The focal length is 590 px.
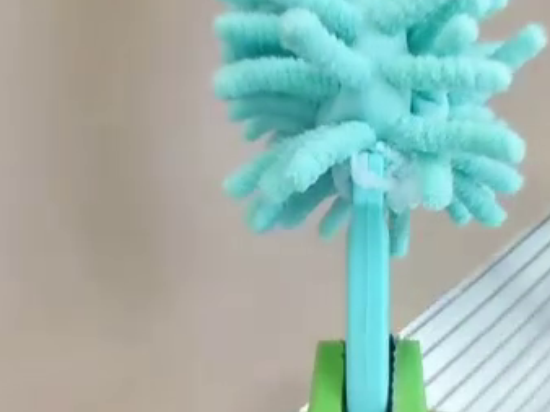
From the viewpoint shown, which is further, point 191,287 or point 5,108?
point 191,287

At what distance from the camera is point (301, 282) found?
1.326 ft

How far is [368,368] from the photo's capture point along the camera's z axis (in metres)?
0.12

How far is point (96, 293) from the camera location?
351 millimetres

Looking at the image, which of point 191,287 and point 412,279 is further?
point 412,279

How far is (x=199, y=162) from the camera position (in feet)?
1.26

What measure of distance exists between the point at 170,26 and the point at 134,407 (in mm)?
249

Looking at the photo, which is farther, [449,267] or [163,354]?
[449,267]

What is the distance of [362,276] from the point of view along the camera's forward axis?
0.12 metres

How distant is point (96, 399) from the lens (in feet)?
1.13

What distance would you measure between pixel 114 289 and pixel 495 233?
312 millimetres

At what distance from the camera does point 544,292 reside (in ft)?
2.26

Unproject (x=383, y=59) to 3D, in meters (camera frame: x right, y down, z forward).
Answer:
(0.021, -0.029, 0.112)

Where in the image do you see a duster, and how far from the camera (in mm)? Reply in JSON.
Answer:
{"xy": [357, 8], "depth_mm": 112}

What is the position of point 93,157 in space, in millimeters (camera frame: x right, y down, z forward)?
(-114, -30, 358)

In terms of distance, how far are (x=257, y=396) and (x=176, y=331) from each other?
0.236 ft

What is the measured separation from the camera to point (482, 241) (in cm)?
47.0

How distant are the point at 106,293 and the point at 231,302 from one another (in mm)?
83
